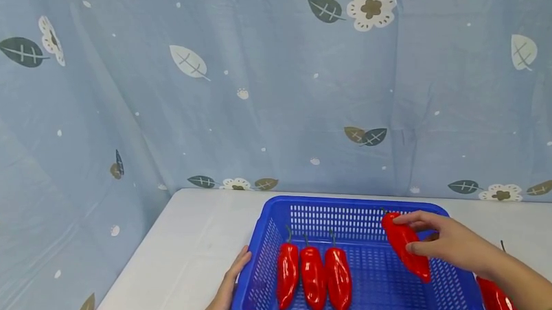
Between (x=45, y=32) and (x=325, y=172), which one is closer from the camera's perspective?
(x=45, y=32)

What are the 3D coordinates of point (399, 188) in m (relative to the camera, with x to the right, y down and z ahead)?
(0.293, 0.089, 0.739)

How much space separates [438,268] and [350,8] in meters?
0.516

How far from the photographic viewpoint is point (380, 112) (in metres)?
0.610

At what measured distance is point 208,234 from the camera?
713 millimetres

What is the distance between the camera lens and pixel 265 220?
604 millimetres

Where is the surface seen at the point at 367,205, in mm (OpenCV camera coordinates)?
(180, 109, 618)

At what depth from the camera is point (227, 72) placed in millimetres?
601

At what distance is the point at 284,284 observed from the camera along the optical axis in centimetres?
56.9

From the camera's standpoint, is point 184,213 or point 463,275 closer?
point 463,275

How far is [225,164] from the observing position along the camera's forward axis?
78.1 centimetres

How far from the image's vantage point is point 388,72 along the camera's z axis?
1.799ft

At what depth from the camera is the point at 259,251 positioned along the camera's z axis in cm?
55.5

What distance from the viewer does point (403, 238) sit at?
0.494m

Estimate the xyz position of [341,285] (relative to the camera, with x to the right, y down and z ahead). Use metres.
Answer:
(0.111, 0.244, 0.552)

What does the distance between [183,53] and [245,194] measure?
0.400 m

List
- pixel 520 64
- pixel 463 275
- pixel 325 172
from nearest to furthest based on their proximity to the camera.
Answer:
pixel 463 275 → pixel 520 64 → pixel 325 172

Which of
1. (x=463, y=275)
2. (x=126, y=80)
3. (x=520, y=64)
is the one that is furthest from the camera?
(x=126, y=80)

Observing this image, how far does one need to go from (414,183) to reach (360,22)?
1.395ft

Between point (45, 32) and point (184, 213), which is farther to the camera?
point (184, 213)

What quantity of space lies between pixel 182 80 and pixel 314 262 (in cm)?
45.7

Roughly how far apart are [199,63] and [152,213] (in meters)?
0.409

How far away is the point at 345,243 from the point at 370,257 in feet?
0.182
